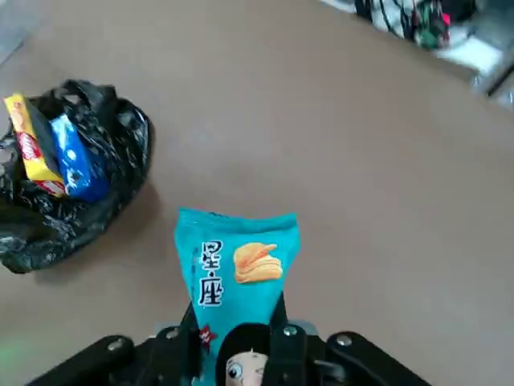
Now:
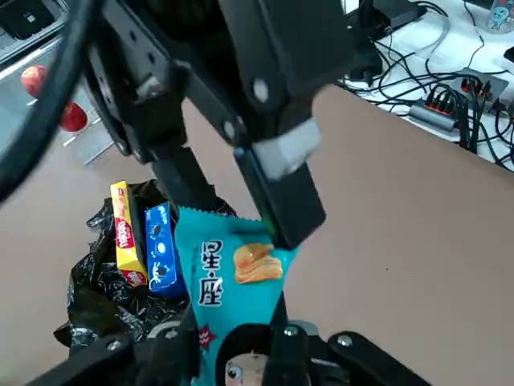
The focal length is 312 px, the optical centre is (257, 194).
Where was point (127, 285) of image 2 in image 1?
[51, 197]
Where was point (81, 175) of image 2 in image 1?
out of view
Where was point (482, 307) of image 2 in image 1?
[363, 165]
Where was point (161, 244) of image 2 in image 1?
[70, 151]
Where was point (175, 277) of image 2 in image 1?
[89, 179]
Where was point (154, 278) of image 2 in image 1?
[70, 183]
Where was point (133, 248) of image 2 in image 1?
[41, 157]
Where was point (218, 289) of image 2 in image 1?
moved
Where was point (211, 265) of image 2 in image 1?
moved
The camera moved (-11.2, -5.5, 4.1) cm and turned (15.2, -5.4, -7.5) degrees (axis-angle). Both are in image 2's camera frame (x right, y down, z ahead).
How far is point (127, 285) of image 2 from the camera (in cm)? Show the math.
Match in image 1: (51, 197)
Lens distortion: small
With the camera's turn undone = (51, 197) rotated by (-15.2, 5.4, 7.5) degrees = (82, 254)
Disparity in x = 82 - 127 = -45 px
Pixels from centre = 82 - 257 = -175 px
Depth = (focal length * move right - pixels from centre * move ahead) / disparity = (312 * (-11.2) - (-175) * 4.1) / (-45) = (-3494.4 - (-717.5)) / (-45) = -2776.9 / (-45) = 61.7 cm
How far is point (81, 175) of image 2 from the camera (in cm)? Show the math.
Match in image 1: out of view, so can't triangulate
Depth: about 83.9 cm
